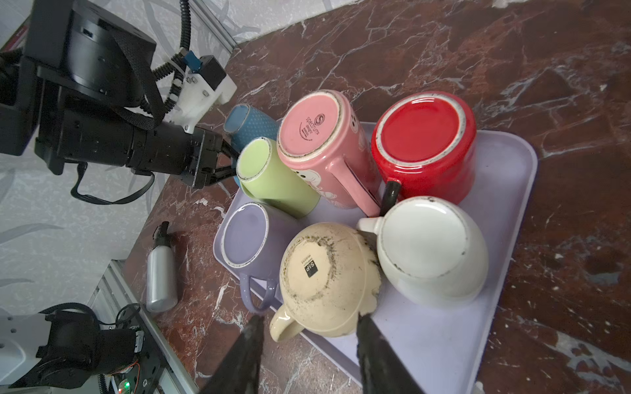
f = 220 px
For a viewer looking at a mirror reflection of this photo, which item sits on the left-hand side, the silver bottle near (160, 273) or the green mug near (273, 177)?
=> the green mug
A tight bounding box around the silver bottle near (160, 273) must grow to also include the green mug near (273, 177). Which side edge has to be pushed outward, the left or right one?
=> right
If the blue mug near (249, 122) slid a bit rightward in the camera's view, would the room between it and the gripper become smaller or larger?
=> smaller
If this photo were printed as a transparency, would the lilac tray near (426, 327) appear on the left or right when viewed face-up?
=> right
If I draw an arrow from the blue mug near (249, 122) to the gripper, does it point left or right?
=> right
